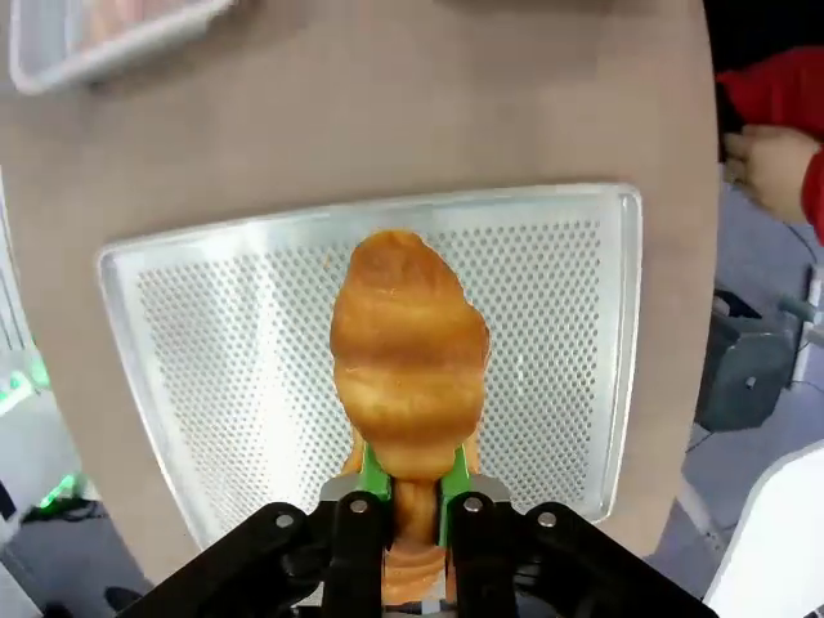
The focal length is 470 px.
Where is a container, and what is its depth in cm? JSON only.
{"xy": [56, 52], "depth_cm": 23.2}
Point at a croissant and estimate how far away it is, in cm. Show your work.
Pixel: (407, 341)
Edges: (349, 417), (479, 417)
Size in the image = 479 - 349 = 130 px
True size: about 3.4 cm
Distance = focal length * true size / size in the image = 470 * 3.4 / 130 = 12.3 cm
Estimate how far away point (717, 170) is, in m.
0.30
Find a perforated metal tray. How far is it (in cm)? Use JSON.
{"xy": [219, 308], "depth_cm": 32.4}
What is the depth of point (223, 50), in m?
0.26
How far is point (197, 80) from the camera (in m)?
0.27
